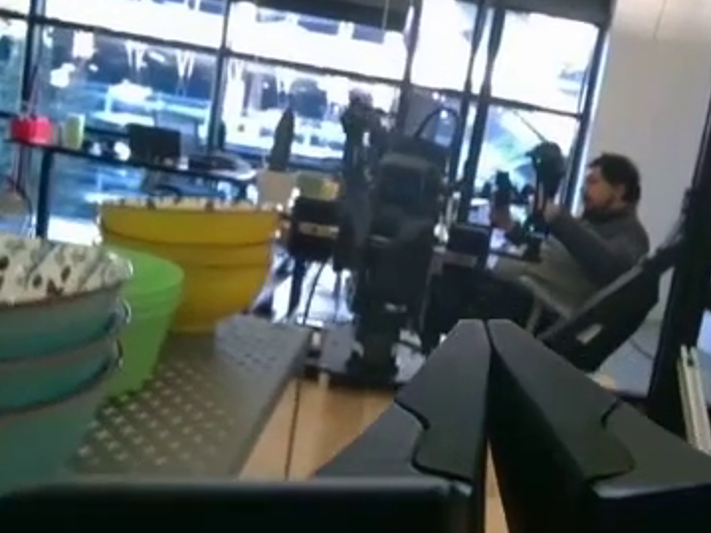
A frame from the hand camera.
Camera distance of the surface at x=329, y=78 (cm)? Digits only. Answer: 433.9
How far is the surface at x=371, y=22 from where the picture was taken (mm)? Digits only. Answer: 4265
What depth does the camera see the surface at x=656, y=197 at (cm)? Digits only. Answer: 399.9
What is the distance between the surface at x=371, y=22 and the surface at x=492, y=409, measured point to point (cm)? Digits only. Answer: 449.6
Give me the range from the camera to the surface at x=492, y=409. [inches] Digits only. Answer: 3.4
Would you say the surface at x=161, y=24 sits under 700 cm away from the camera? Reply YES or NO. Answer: YES
